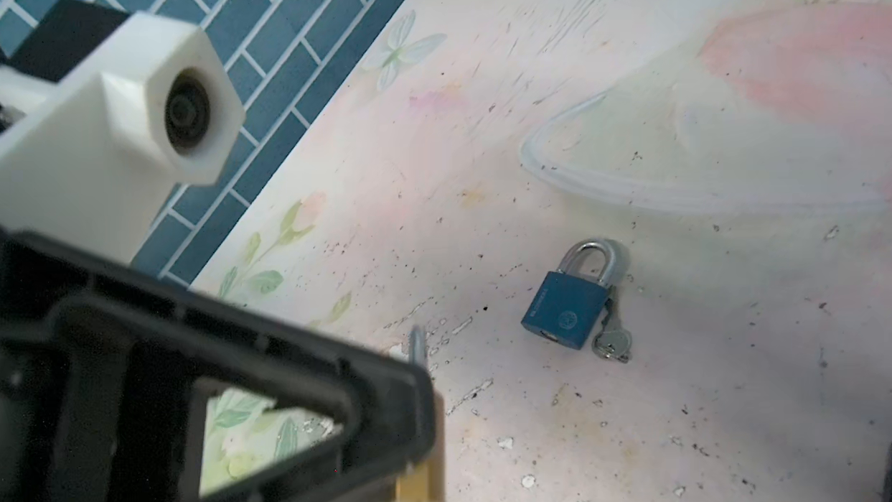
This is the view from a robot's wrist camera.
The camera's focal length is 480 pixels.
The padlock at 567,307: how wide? roughly 3.6 cm
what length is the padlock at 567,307 roughly 6.6 cm
